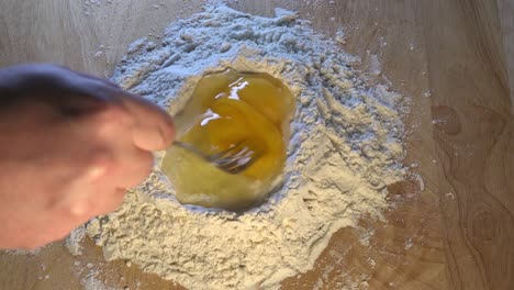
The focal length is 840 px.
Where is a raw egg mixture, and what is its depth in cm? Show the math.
Location: (227, 129)
Edge pixels: (197, 204), (266, 74)
Span in the image = sqrt((266 - 197)^2 + (204 - 74)^2) = 147 px
Real span: about 13.5 cm
Distance from the camera = focal length * real span / span in the image = 840 * 13.5 / 147 = 77.1 cm
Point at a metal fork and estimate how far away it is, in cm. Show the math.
Location: (226, 156)
Edge pixels: (174, 144), (255, 160)
Span in the image = sqrt((255 - 174)^2 + (160 - 144)^2) = 83 px
Real span: about 7.5 cm
Distance from the camera = focal length * real span / span in the image = 840 * 7.5 / 83 = 75.9 cm
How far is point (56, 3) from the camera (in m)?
0.834
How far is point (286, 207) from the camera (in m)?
0.749
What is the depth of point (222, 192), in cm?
76.2
